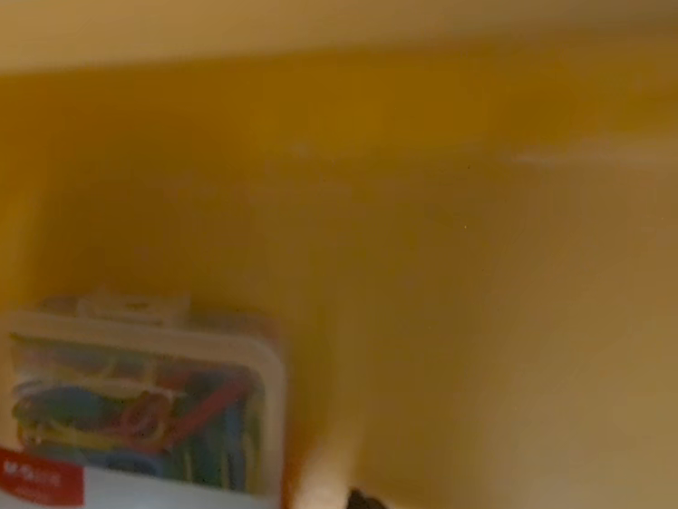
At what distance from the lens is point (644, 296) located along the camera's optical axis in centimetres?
10.8

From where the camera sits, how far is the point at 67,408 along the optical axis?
0.09 metres

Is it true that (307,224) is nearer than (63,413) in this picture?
No

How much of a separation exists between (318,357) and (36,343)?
0.157ft

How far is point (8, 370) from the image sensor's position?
3.36 inches

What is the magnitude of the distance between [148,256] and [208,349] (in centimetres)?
2.8

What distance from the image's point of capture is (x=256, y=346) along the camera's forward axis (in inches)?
3.51

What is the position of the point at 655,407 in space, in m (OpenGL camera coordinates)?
(0.043, -0.020, -0.112)

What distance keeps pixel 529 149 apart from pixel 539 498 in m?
0.05

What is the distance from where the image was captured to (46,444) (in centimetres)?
8.6

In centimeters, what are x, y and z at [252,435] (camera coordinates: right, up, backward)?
(-1.3, -2.4, -8.9)

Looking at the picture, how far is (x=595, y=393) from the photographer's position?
0.11 metres

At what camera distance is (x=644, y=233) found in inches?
4.19

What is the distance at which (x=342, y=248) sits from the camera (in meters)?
0.11

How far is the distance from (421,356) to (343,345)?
12 mm

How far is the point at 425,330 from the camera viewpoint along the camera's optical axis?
0.11 m

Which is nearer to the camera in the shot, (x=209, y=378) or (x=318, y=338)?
(x=209, y=378)

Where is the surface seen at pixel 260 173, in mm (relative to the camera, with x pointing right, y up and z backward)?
(-14, 13, -105)

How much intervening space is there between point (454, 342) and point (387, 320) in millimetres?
10
